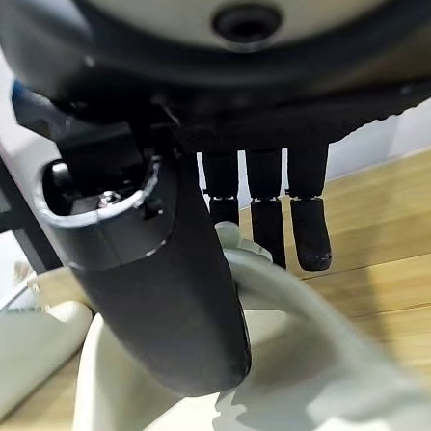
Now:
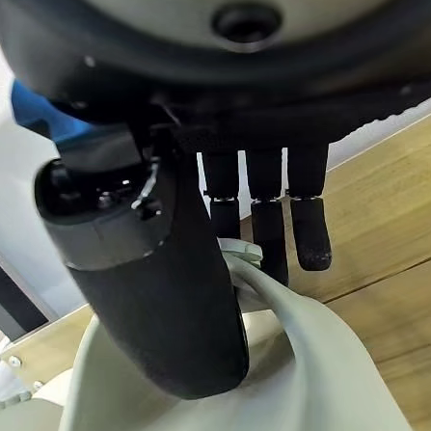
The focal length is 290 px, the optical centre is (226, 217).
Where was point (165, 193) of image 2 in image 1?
on the gripper
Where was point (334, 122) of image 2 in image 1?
on the gripper
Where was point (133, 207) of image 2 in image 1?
on the gripper
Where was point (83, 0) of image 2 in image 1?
on the gripper
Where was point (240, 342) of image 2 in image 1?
on the gripper
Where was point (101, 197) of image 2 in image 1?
on the gripper
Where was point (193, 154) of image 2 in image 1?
on the gripper
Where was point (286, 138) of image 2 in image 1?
on the gripper
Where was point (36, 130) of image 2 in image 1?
on the gripper
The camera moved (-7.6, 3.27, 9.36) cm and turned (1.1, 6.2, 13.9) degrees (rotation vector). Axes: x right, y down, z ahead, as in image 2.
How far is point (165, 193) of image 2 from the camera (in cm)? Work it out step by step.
Match in image 1: it moves with the camera, so can't triangulate
Depth by eye ≈ 5.8 cm
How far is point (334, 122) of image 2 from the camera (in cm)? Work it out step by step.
Match in image 1: it moves with the camera, so can't triangulate
Depth by eye ≈ 6.3 cm
